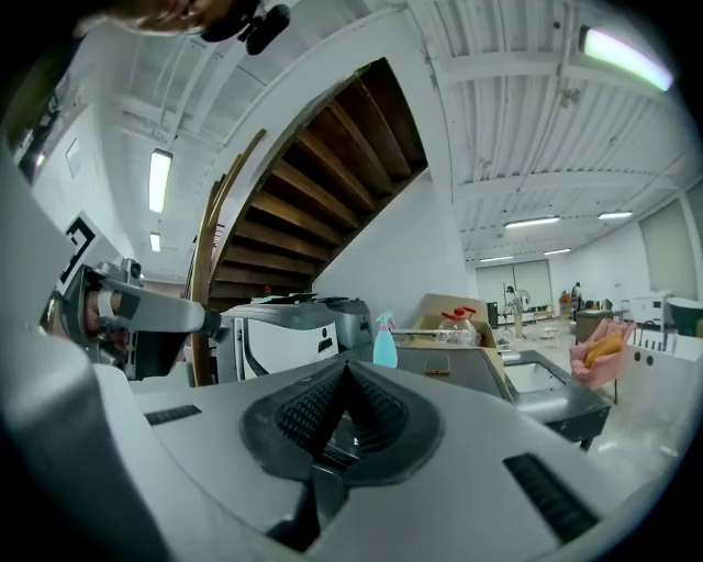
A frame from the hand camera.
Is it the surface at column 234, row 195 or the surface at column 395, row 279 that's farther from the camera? The surface at column 395, row 279.
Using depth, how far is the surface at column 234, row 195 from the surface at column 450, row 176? 2.26m.
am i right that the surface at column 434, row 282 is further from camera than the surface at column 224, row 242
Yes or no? Yes.
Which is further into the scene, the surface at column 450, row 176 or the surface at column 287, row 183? The surface at column 450, row 176.
